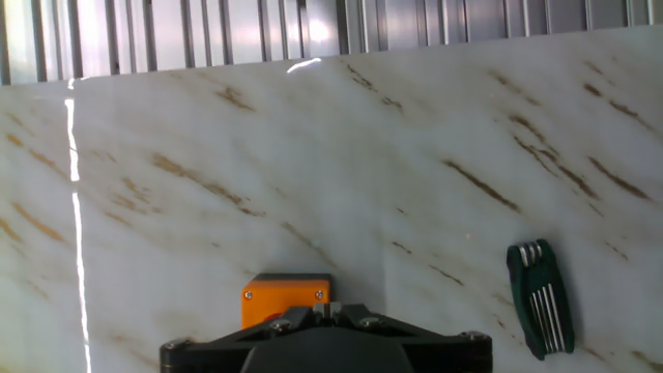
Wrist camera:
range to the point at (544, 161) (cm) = 45.4
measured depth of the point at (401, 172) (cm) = 45.9
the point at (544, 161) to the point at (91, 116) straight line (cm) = 44.9
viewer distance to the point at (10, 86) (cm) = 47.4
